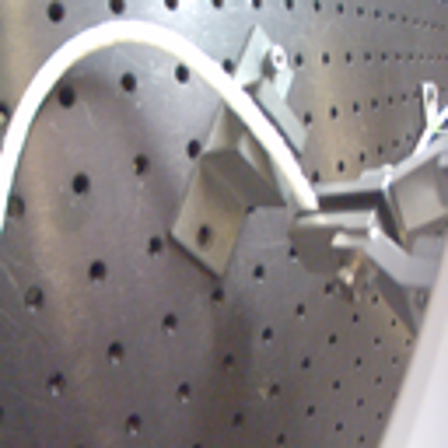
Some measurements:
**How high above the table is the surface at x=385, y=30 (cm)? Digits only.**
0

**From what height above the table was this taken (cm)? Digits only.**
13

